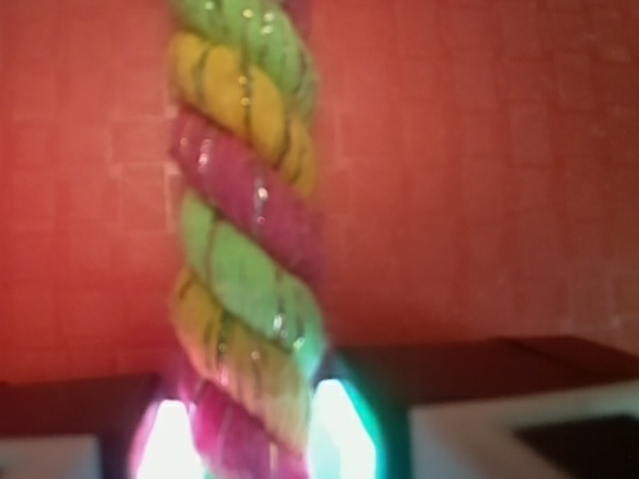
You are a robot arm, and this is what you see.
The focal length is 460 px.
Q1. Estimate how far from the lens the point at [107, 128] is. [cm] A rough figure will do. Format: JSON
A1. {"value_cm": 6}

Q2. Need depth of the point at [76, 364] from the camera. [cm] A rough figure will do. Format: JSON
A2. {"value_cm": 6}

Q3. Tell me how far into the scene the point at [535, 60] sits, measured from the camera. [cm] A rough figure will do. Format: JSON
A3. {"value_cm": 7}

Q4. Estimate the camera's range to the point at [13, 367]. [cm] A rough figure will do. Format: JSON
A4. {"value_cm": 6}

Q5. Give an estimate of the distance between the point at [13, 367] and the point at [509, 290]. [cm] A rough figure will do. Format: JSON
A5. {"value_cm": 7}

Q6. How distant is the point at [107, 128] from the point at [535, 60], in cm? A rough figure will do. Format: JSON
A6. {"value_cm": 7}

